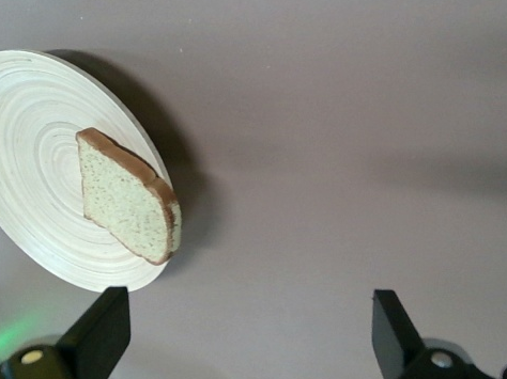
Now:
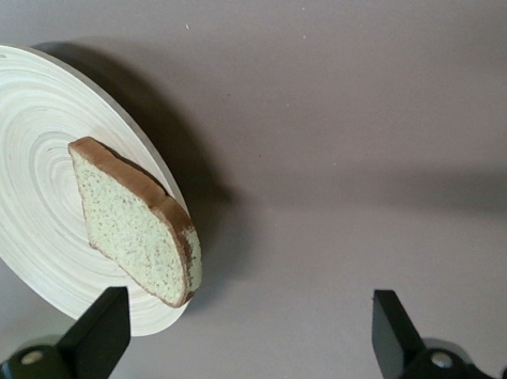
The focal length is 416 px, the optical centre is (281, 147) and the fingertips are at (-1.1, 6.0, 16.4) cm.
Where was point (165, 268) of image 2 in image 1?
[152, 233]
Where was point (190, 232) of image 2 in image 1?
[175, 205]
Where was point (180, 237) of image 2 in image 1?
[167, 208]
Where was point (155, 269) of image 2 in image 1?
[143, 234]
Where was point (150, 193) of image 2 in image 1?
[145, 174]
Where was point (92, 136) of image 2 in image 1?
[95, 127]
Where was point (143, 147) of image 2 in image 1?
[142, 139]
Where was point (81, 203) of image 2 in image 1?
[81, 181]
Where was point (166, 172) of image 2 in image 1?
[158, 158]
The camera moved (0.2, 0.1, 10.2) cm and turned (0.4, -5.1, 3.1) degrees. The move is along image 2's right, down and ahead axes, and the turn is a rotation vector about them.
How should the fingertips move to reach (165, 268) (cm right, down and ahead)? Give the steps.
Match in image 1: (152, 233)
Lens distortion: small
With the camera's turn undone = (152, 233) rotated by (-0.4, 5.1, -3.1) degrees = (196, 240)
Shift in x = 196 − 165 = 31 px
Pixels from centre = 196 − 281 = -85 px
Depth = (focal length × move right − pixels from centre × move ahead) / shift = (416 × 0.2 − (-85) × 10.2) / 31 = (83.2 − (-867)) / 31 = 950.2 / 31 = 30.7 cm
Right of the camera = (x − centre x) × depth / focal length = (165 − 281) × 30.7 / 416 = -8.6 cm
Down from the camera = (y − centre y) × depth / focal length = (268 − 147) × 30.7 / 416 = 8.9 cm
Offset = (right, down, depth) − fingertips = (-8.6, 8.9, 30.7) − (-1.1, 6.0, 16.4) = (-7.5, 2.9, 14.3) cm
Between the fingers? no
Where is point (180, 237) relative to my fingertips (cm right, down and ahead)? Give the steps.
Match in image 1: (167, 208)
Lens distortion: small
With the camera's turn undone = (167, 208) rotated by (-0.4, 5.1, -3.1) degrees = (209, 215)
Shift in x = 209 − 180 = 29 px
Pixels from centre = 209 − 281 = -72 px
Depth = (focal length × move right − pixels from centre × move ahead) / shift = (416 × 0.2 − (-72) × 10.2) / 29 = (83.2 − (-734.4)) / 29 = 817.6 / 29 = 28.2 cm
Right of the camera = (x − centre x) × depth / focal length = (180 − 281) × 28.2 / 416 = -6.8 cm
Down from the camera = (y − centre y) × depth / focal length = (237 − 147) × 28.2 / 416 = 6.1 cm
Offset = (right, down, depth) − fingertips = (-6.8, 6.1, 28.2) − (-1.1, 6.0, 16.4) = (-5.7, 0.1, 11.8) cm
Between the fingers? no
